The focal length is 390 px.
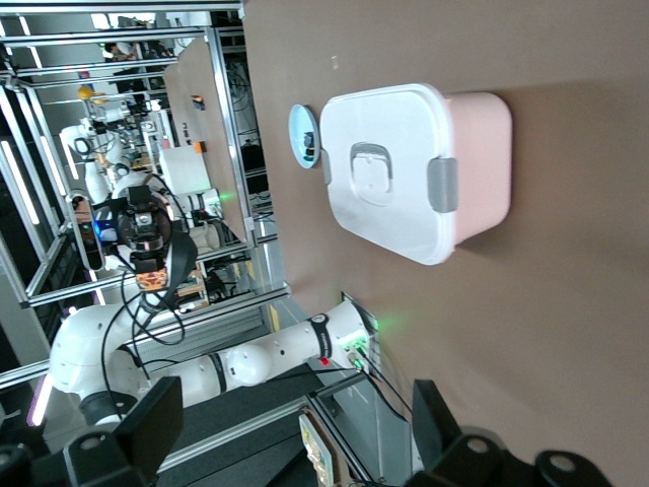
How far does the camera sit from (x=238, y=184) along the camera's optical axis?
2.22 meters

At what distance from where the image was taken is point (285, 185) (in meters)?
1.45

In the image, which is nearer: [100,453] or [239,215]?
[100,453]

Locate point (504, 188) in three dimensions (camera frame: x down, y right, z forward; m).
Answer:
(-0.079, 0.246, 0.543)

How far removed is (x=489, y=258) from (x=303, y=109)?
2.297 feet

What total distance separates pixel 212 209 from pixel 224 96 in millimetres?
995

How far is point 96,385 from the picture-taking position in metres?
0.76

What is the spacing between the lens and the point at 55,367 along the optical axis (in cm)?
77.2

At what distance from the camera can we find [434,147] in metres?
0.47

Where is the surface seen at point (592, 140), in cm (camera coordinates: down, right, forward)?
(-12.0, 30.4, 44.4)

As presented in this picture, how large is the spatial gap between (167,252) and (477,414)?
0.65m

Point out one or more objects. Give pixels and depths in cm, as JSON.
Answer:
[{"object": "box", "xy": [390, 172], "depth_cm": 55.9}, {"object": "blue plate", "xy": [302, 134], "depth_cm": 116.3}]

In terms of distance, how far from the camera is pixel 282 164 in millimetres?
1417

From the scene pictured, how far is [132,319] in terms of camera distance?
0.78 metres

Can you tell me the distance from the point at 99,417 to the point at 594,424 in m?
0.81

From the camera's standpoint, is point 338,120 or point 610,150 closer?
point 610,150

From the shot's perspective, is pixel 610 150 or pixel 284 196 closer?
pixel 610 150

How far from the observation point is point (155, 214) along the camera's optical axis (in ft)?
1.69
